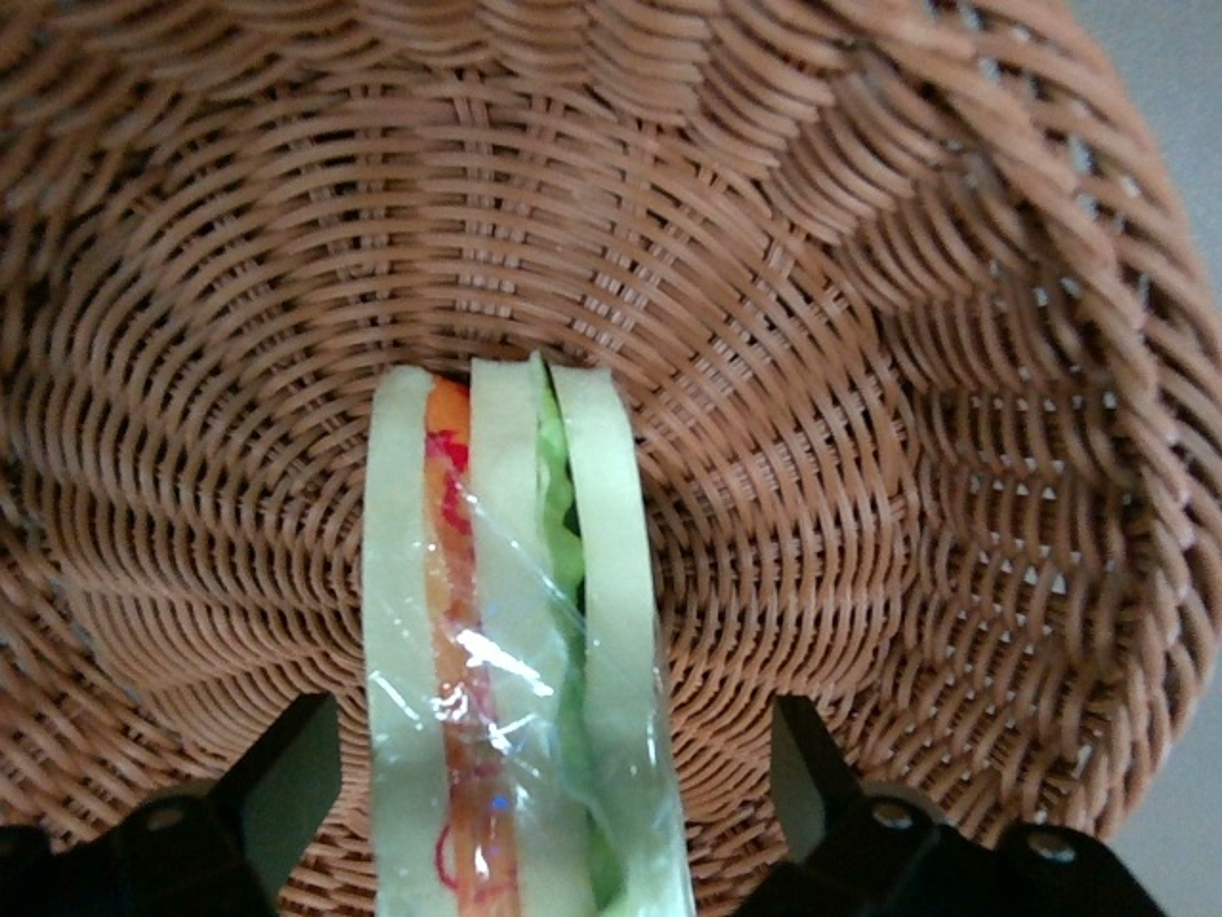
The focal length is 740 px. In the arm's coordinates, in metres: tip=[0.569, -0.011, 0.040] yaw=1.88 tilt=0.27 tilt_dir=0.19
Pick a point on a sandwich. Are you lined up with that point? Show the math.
Sandwich: pixel (512, 669)
Where the gripper would land: (561, 705)
Error right in the picture ≈ -0.004 m
Error up in the picture ≈ 0.034 m
Picture right, in the arm's axes = (cos(yaw), sin(yaw)) = (cos(1.88), sin(1.88)) = (-0.304, 0.953)
Picture up, in the arm's axes = (-sin(yaw), cos(yaw)) = (-0.953, -0.304)
Move = error right × picture right + error up × picture up = -0.004 × (-0.304, 0.953) + 0.034 × (-0.953, -0.304) = (-0.031, -0.014) m
New position = tip + move = (0.569, -0.011) + (-0.031, -0.014) = (0.538, -0.025) m
Length of the move = √((-0.031)² + (-0.014)²) = 0.034 m
Lined up (within 0.02 m)? 0.034 ≥ 0.02, so no
